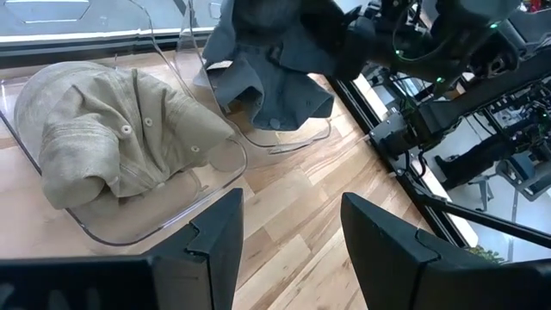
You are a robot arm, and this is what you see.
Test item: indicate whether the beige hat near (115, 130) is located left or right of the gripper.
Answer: Left
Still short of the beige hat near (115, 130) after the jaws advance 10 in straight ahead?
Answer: No
